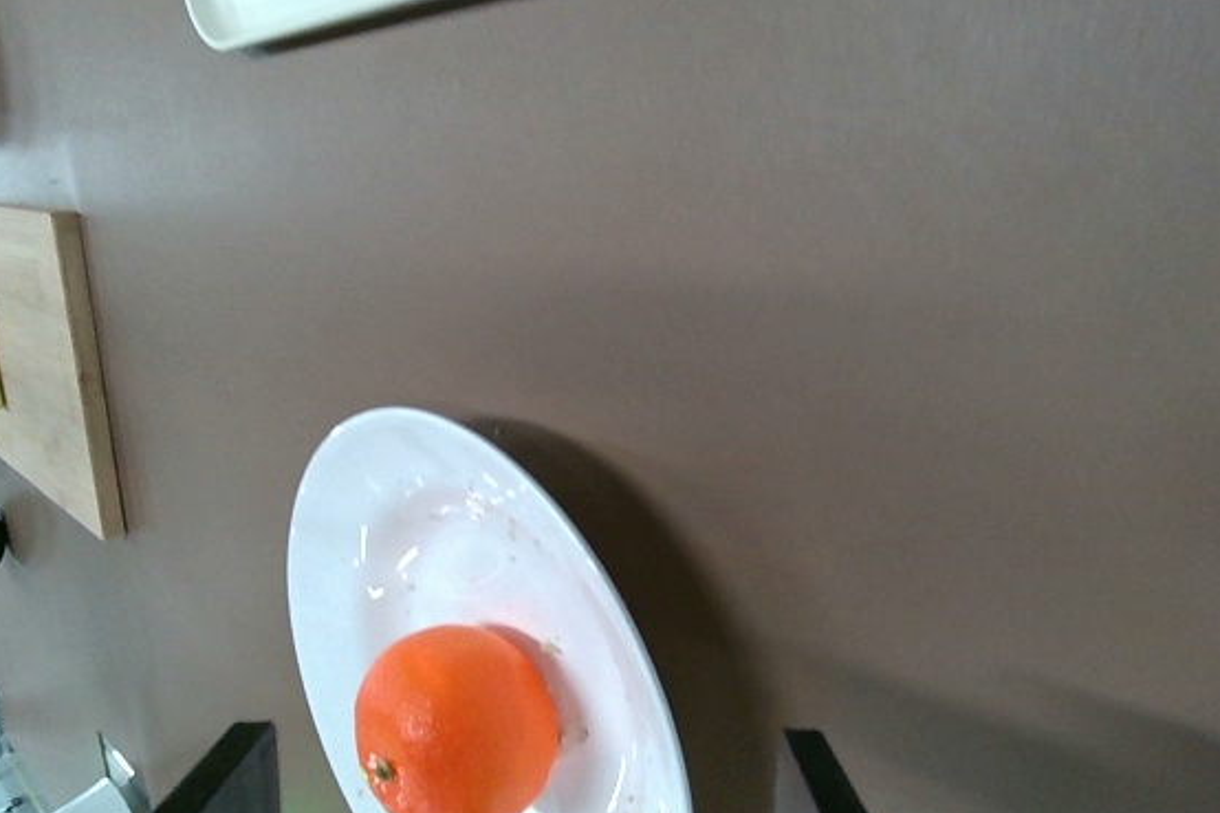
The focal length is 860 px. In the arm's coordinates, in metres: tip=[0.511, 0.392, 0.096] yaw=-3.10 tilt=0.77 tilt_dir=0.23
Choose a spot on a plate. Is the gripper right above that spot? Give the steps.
Plate: at (421, 532)
Where the gripper would land: (801, 585)
Offset right in the picture ≈ -0.160 m
Offset up in the picture ≈ -0.020 m (as if seen from straight overhead; perspective puts the point's pixel above the landing spot)
Picture right, in the arm's axes = (cos(yaw), sin(yaw)) = (cos(-3.10), sin(-3.10)) = (-0.999, -0.042)
Picture up, in the arm's axes = (-sin(yaw), cos(yaw)) = (0.042, -0.999)
Move = offset right · picture right + offset up · picture up = -0.160 · (-0.999, -0.042) + (-0.020) · (0.042, -0.999) = (0.159, 0.027) m
Target = tip + move = (0.511, 0.392) + (0.159, 0.027) = (0.670, 0.419) m
Distance to move = √(0.159² + 0.027²) = 0.161 m
Lined up (within 0.02 m)? 0.161 ≥ 0.02, so no
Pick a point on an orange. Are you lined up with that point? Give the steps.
Orange: at (456, 714)
Where the gripper would land: (801, 585)
Offset right in the picture ≈ -0.092 m
Offset up in the picture ≈ -0.055 m
Picture right, in the arm's axes = (cos(yaw), sin(yaw)) = (cos(-3.10), sin(-3.10)) = (-0.999, -0.042)
Picture up, in the arm's axes = (-sin(yaw), cos(yaw)) = (0.042, -0.999)
Move = offset right · picture right + offset up · picture up = -0.092 · (-0.999, -0.042) + (-0.055) · (0.042, -0.999) = (0.090, 0.059) m
Target = tip + move = (0.511, 0.392) + (0.090, 0.059) = (0.601, 0.451) m
Distance to move = √(0.090² + 0.059²) = 0.108 m
Lined up (within 0.02 m)? 0.108 ≥ 0.02, so no
